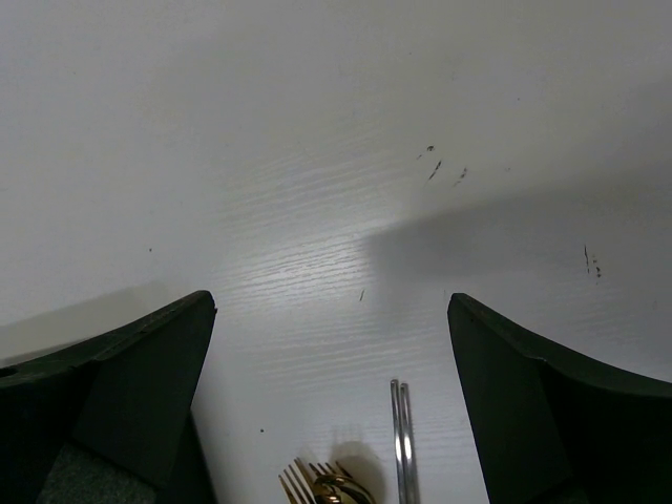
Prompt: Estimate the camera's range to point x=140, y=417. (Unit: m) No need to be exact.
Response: 0.10

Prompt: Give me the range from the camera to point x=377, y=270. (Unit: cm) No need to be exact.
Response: 23

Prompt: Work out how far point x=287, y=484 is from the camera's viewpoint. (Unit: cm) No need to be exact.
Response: 27

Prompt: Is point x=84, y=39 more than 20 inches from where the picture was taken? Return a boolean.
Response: False

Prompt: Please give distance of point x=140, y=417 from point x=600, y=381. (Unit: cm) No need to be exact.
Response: 10

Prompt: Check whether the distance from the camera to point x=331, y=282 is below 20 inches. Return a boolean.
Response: True

